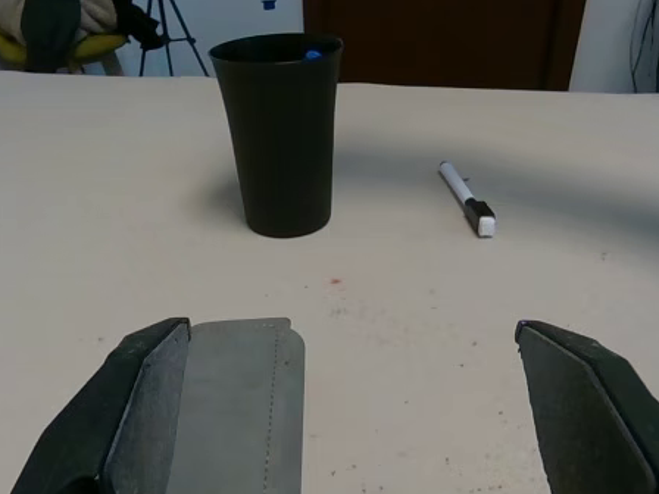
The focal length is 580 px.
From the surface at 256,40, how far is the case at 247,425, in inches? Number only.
10.4

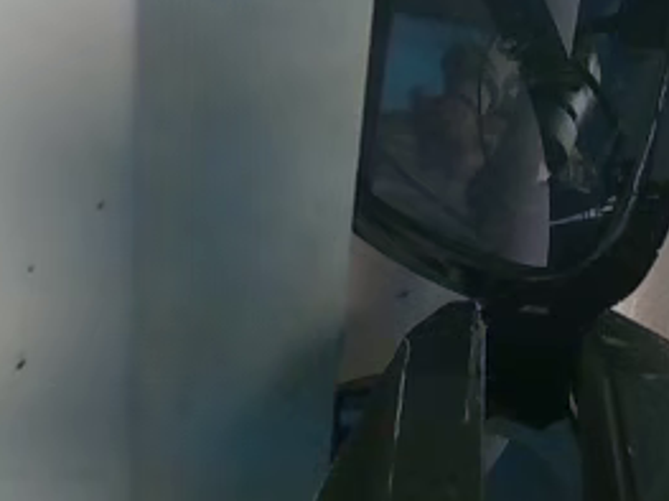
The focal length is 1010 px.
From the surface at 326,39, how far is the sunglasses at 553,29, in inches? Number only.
1.0

